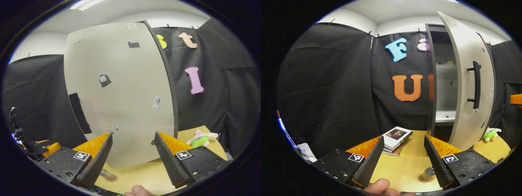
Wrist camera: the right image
<question>For the spot at (336, 126) and the inner shelf near (444, 116), which is farther from the camera?</question>
<answer>spot at (336, 126)</answer>
<question>What's the camera depth reading for the spot at (431, 47), in inches? No need to be exact.</question>
<answer>12</answer>
<question>Depth of the spot at (358, 84) from the viewer, in inches? No need to be exact.</question>
<answer>31</answer>
<question>What's the distance from my viewpoint to the spot at (456, 89), in inches? No need to be exact.</question>
<answer>20</answer>
<question>Along the viewing direction, how far away is the spot at (361, 69), in inches? No need to be exact.</question>
<answer>31</answer>
<question>What is the distance between the spot at (336, 126) and the inner shelf near (444, 116), measured point to point, in inches? No need to be exact.</question>
<answer>32</answer>
<question>How far away from the viewer does the spot at (415, 61) sit, in inches? No need to be exact.</question>
<answer>31</answer>
<question>How far into the scene is the spot at (390, 58), counting from the camera, in inches? No need to be exact.</question>
<answer>34</answer>
